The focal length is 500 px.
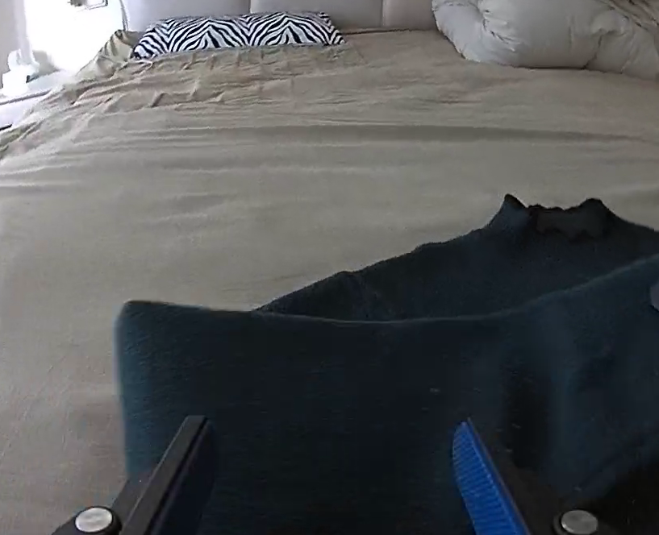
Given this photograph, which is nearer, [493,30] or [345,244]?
[345,244]

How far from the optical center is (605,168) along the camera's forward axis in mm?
552

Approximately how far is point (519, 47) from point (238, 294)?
3.456 ft

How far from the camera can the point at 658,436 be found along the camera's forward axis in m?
0.156

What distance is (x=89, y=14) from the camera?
150.5 cm

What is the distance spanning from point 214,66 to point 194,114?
438 millimetres

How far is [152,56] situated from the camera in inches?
48.99

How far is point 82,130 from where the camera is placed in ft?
2.189

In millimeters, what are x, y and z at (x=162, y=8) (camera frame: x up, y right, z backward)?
(863, -548, -1407)

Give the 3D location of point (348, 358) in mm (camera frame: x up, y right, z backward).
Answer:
(-41, 9, -219)

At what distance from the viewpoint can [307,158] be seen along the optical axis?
0.531m

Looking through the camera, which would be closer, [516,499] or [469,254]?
[516,499]

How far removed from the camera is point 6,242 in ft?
1.271

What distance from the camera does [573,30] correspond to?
1.011 meters

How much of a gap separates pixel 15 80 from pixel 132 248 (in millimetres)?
1594

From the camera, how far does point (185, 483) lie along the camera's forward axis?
0.089 m

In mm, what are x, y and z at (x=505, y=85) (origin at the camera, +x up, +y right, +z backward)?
(372, 355, -911)

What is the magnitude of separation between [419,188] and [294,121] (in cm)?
26.2

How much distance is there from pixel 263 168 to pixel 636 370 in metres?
0.408

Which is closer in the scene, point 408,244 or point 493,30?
point 408,244

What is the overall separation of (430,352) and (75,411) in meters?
0.189

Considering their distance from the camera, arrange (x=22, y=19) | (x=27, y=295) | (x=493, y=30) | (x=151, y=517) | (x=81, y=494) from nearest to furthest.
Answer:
(x=151, y=517)
(x=81, y=494)
(x=27, y=295)
(x=493, y=30)
(x=22, y=19)

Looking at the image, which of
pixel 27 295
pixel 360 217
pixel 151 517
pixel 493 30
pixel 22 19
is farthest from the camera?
pixel 22 19
